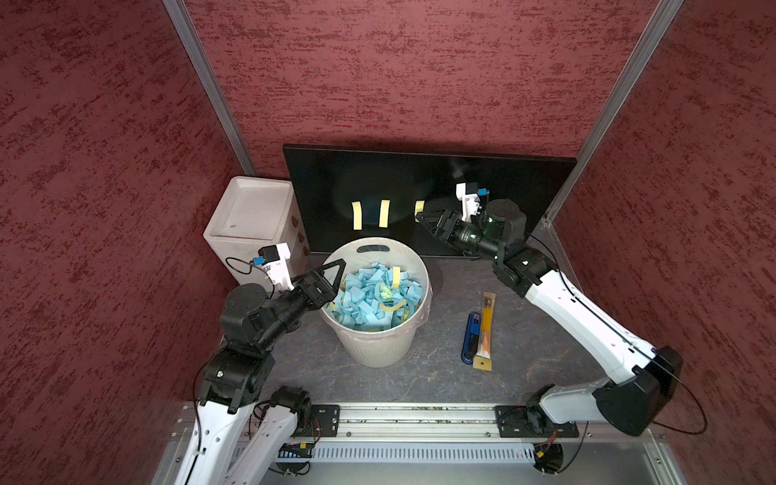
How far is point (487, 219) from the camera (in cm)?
53.5
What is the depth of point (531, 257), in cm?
53.1
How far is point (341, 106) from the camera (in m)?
0.914
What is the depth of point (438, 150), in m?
1.031
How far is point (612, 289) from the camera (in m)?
0.912
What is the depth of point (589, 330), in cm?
45.0
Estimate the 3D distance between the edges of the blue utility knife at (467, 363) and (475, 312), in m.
0.150
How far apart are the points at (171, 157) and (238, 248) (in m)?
0.271
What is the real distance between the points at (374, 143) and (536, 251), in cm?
66.9
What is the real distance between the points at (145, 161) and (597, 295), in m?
1.324
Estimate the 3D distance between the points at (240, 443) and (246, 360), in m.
0.126
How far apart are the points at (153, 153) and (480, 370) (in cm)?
100.0
